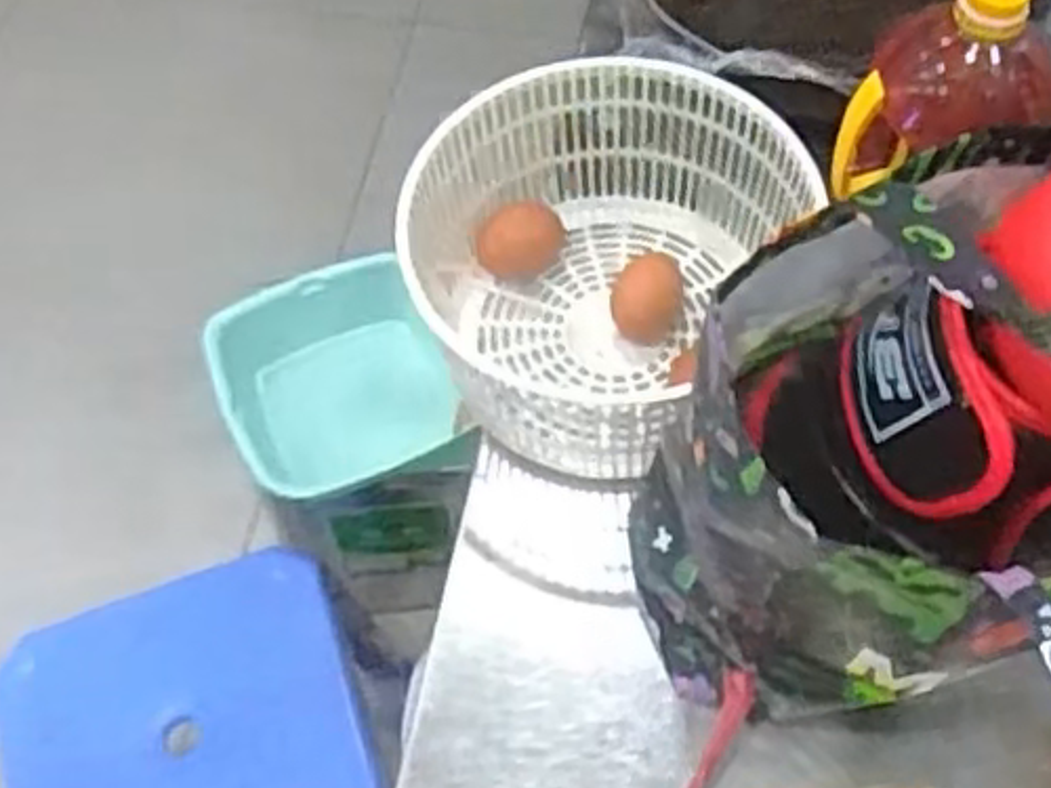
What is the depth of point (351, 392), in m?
1.18
